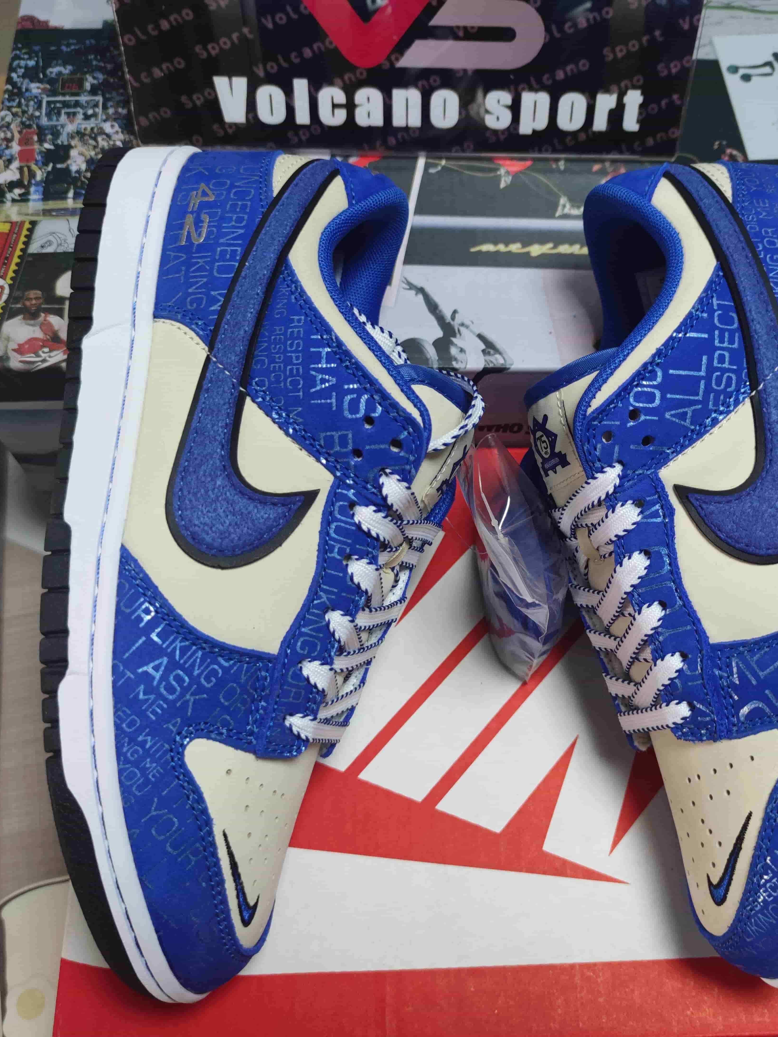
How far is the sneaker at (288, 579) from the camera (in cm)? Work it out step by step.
Edge pixels: (283, 155), (204, 997)
Physical size parallel to the image plane ≈ 28.5 cm
Size in the image = sqrt((283 - 204)^2 + (997 - 155)^2) = 846 px
Focal length ≈ 960 px
Distance from the camera = focal length * physical size / size in the image = 960 * 28.5 / 846 = 32.3 cm
